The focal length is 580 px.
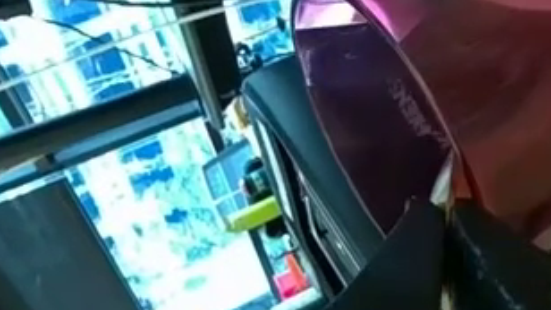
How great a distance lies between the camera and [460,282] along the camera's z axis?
0.284 ft

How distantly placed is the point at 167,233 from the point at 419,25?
11.505 ft

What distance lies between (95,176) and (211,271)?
0.882 meters

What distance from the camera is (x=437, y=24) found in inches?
3.83

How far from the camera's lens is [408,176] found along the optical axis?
155mm

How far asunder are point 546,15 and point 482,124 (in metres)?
0.025

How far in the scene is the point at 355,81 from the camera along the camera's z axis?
0.152 metres

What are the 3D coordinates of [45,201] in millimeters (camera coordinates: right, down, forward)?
(-1204, 242, 3403)

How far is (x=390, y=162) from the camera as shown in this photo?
0.156m

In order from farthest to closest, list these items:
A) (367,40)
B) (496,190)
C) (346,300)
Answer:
1. (367,40)
2. (496,190)
3. (346,300)

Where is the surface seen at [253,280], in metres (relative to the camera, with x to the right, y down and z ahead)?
(-0.119, 0.767, 3.704)

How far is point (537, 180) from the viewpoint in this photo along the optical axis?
99 millimetres

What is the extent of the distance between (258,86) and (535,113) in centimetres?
20.5

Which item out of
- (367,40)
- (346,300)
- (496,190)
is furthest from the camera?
(367,40)

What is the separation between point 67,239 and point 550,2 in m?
3.630

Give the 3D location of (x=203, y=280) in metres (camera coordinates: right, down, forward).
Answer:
(-0.412, 0.745, 3.661)

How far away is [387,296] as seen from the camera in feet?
0.220

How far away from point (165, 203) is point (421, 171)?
3.373m

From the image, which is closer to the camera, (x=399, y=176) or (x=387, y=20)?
(x=387, y=20)

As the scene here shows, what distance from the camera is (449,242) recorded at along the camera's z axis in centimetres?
8.9

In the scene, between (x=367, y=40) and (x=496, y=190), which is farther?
(x=367, y=40)

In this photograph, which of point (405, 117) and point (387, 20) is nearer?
point (387, 20)

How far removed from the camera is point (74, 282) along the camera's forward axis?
3577 mm
